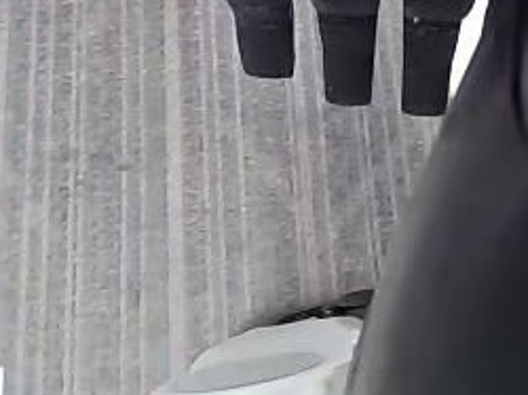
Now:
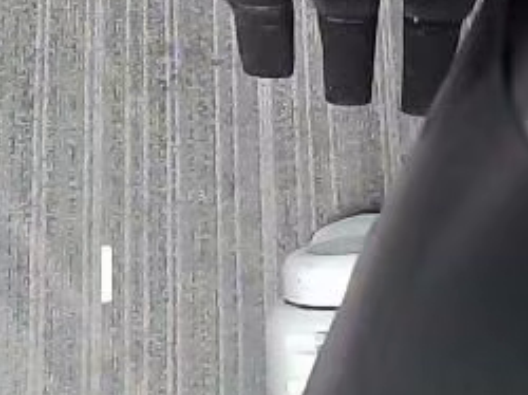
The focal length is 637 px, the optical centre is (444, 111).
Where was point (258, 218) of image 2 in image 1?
[165, 329]
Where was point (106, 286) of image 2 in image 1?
out of view
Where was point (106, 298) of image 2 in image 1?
out of view
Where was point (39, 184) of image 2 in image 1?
out of view
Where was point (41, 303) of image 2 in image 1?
out of view
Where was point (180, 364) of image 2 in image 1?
out of view
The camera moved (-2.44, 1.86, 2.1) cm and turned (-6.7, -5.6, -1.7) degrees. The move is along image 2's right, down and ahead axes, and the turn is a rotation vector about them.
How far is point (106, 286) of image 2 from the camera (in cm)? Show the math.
Same point in image 1: out of view, so can't triangulate
Estimated depth ≈ 58.5 cm
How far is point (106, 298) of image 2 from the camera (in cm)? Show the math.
Same point in image 1: out of view, so can't triangulate
Estimated depth ≈ 58.2 cm
